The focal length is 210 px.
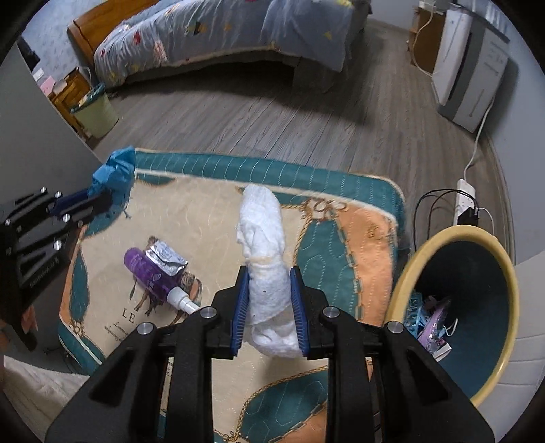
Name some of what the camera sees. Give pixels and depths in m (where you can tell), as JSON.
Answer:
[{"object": "purple spray bottle", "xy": [150, 273], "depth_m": 0.213}, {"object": "yellow-rimmed waste bin", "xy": [508, 283]}, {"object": "patterned mat", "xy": [371, 245], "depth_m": 0.212}, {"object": "white tissue wad", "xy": [264, 245], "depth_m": 0.120}]

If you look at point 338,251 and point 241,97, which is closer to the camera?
point 338,251

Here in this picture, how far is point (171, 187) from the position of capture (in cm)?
28.9

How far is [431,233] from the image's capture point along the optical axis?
437 mm

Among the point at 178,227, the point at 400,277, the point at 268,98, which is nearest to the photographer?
the point at 400,277

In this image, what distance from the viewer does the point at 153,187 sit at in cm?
29.6

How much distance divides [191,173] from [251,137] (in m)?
0.418

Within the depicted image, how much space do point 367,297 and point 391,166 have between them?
50.4 cm

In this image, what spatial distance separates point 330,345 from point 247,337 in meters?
0.064

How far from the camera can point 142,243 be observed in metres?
0.265

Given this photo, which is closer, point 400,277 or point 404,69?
point 400,277

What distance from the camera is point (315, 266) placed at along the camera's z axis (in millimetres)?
212

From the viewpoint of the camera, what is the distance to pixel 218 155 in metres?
0.295

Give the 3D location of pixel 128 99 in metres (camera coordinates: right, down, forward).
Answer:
(-1.009, -0.884, 1.043)

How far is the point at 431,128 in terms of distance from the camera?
59.5 cm

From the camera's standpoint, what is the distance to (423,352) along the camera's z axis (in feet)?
0.155

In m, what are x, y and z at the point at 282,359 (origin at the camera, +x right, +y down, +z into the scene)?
(0.013, 0.135, 0.178)

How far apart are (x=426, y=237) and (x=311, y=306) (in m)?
0.526
